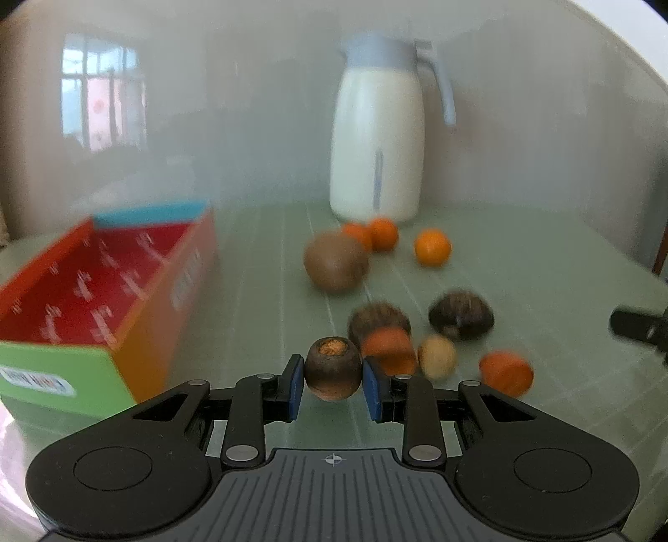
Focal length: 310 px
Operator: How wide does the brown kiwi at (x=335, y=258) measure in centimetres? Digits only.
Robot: 5.1
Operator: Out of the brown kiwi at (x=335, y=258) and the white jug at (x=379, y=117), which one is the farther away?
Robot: white jug
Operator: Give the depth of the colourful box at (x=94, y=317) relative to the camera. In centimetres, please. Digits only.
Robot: 22.0
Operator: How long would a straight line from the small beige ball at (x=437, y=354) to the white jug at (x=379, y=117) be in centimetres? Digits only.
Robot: 30.4
